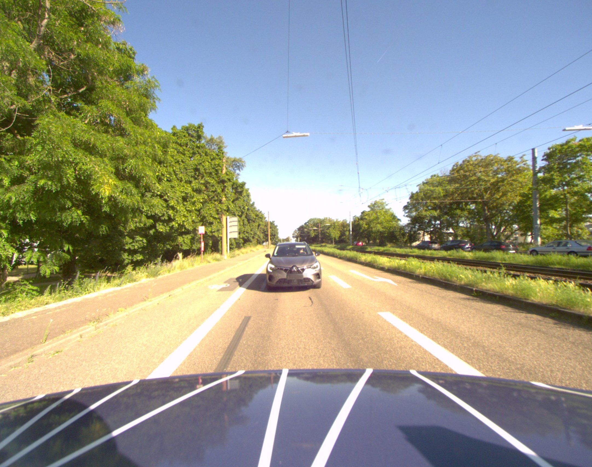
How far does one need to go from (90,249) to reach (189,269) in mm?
6964

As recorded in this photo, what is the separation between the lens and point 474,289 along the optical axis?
6995 millimetres

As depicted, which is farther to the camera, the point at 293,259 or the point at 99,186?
the point at 293,259

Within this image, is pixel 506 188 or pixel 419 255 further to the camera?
pixel 506 188

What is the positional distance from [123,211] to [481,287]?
10124 millimetres

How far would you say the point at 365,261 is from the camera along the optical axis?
16265 mm

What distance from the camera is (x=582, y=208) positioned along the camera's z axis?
28826 millimetres

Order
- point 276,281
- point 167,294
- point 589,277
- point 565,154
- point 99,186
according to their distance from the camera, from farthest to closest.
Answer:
point 565,154 > point 589,277 > point 167,294 > point 276,281 > point 99,186

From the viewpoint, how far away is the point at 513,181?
3447 centimetres

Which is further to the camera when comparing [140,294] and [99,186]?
[140,294]

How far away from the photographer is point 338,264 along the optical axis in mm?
17352

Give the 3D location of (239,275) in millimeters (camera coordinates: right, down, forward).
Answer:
(-3126, 2310, 13263)

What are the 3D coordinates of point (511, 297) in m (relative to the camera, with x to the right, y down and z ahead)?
(4.96, 1.49, 5.89)

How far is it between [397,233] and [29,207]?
65244 mm

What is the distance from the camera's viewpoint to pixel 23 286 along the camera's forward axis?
7.66 metres

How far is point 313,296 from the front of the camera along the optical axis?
299 inches

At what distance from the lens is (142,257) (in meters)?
12.8

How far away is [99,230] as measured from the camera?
28.1 feet

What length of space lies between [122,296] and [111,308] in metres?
1.77

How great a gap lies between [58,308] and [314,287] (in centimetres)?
732

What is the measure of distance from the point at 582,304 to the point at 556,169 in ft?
94.8

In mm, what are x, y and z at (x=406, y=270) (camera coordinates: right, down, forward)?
(4789, 1635, 10955)

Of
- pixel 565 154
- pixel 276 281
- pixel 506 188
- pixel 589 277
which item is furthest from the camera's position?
pixel 506 188
